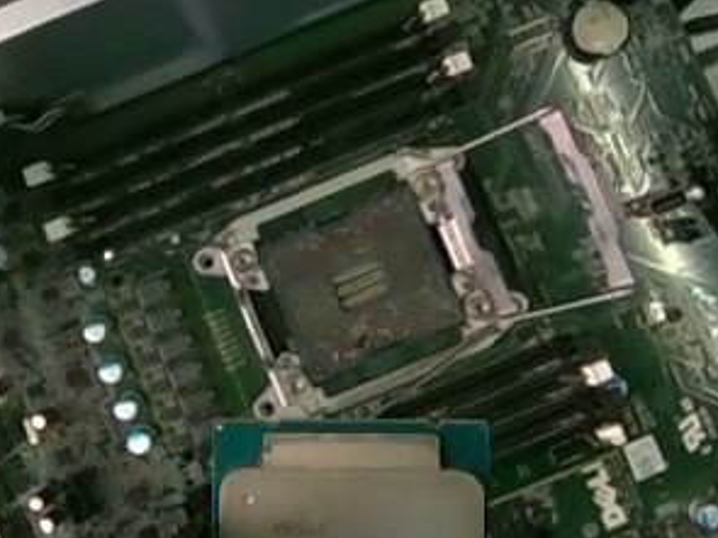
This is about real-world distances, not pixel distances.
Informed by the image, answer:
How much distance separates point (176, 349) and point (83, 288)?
1.59 inches

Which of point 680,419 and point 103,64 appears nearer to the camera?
point 103,64

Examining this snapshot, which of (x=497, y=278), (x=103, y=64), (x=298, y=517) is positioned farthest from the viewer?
(x=497, y=278)

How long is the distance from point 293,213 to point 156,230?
49 millimetres

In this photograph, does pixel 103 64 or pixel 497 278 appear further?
pixel 497 278

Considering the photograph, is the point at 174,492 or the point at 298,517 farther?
the point at 174,492

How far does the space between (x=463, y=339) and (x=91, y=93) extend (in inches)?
6.14

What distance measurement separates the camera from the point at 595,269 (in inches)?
13.78

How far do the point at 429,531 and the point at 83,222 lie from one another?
215mm

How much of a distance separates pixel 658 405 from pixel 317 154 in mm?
149

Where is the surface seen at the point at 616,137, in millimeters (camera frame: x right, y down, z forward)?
(92, -48, 349)

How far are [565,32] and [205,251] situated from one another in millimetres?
151

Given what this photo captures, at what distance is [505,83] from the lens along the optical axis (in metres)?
0.35

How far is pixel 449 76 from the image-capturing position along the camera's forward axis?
13.18 inches

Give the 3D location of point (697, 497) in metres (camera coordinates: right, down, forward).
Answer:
(0.118, 0.080, 0.353)

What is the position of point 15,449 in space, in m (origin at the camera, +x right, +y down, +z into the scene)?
(-0.122, 0.064, 0.341)

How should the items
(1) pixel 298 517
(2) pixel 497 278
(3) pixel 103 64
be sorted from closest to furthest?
(1) pixel 298 517 < (3) pixel 103 64 < (2) pixel 497 278

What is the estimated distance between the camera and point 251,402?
1.132 ft

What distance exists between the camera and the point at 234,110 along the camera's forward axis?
340 millimetres

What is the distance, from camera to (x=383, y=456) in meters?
0.16

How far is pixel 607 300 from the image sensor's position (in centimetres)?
35.0

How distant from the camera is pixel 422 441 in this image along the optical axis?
16.5 cm

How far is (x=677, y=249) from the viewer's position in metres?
0.35
